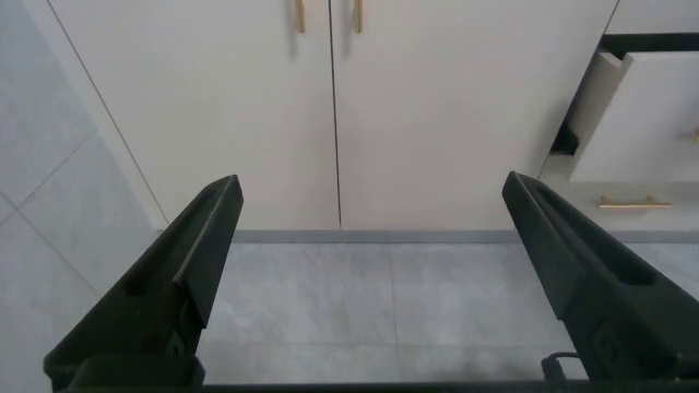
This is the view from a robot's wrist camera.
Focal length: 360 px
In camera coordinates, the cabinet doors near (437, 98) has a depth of 0.550m.
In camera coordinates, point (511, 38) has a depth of 0.485m.
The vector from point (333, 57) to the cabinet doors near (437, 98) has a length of 0.172m.
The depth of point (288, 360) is 0.694m.
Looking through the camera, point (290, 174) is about 0.660m away.
